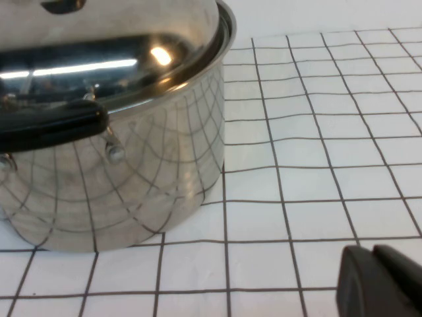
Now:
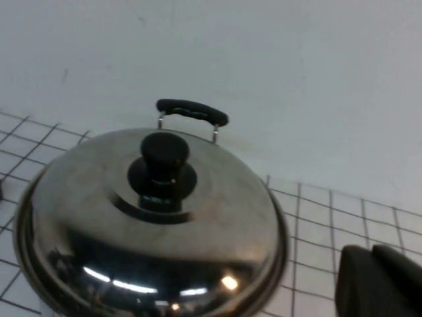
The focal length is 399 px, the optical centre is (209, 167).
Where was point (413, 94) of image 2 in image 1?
out of view
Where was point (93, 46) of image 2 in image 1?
out of view
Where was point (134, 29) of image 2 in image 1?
out of view
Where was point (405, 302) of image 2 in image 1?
on the gripper
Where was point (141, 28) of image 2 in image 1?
out of view
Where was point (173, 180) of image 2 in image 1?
out of view
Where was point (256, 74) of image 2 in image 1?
out of view
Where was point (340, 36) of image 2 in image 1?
out of view
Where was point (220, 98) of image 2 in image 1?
out of view
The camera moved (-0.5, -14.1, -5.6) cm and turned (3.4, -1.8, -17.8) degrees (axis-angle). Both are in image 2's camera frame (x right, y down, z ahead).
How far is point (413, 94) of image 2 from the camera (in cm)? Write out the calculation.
Same point in image 1: out of view, so can't triangulate
Estimated depth ≈ 47.4 cm
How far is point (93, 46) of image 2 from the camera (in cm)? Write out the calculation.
Same point in image 1: out of view, so can't triangulate
Estimated depth ≈ 52.2 cm
